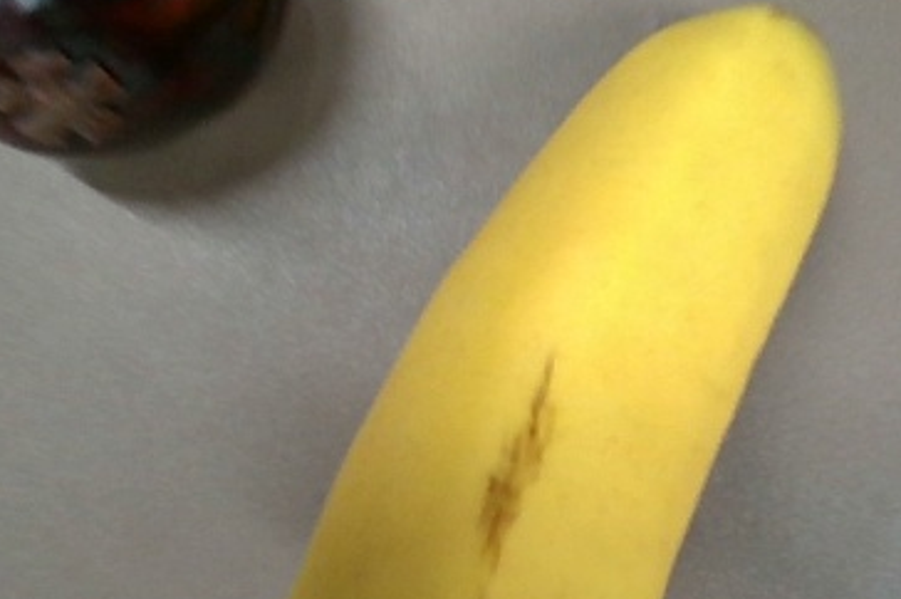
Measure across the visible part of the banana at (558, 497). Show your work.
True size: about 4.3 cm
Endpoints: (361, 427), (681, 542)
Apparent size = sqrt((681 - 361)^2 + (542 - 427)^2) = 340 px
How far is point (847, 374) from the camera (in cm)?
17.0
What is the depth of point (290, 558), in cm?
17.2
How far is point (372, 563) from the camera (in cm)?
10.9
